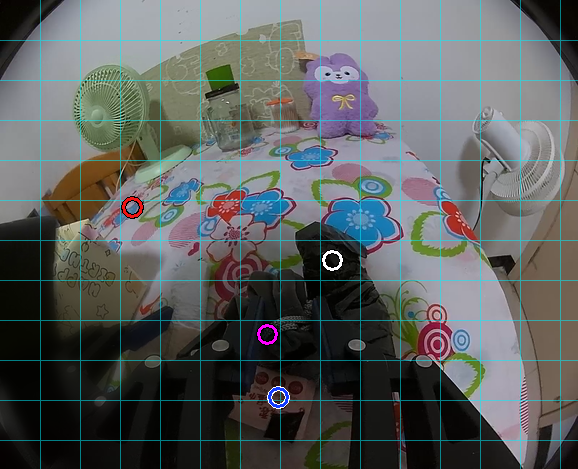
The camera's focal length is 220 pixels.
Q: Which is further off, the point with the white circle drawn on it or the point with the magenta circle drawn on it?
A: The point with the white circle drawn on it
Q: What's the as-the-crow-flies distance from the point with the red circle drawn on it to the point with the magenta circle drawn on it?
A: 16 in
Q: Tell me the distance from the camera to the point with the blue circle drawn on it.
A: 4 in
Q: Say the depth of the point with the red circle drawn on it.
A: 14 in
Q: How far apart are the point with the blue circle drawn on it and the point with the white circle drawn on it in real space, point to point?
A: 4 in
